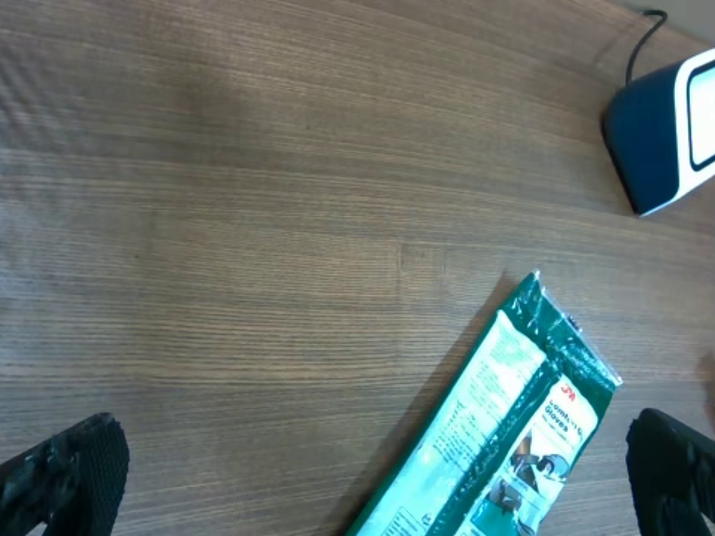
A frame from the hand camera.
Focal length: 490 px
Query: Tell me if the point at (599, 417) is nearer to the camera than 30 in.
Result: Yep.
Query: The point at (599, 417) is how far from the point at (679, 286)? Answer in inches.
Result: 6.8
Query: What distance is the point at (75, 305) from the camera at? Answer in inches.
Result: 10.7
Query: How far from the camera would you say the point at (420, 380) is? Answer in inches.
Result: 13.4
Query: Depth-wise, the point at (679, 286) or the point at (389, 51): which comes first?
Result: point at (389, 51)
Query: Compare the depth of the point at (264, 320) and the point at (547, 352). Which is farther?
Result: point at (547, 352)
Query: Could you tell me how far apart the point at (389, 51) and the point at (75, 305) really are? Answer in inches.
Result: 11.0
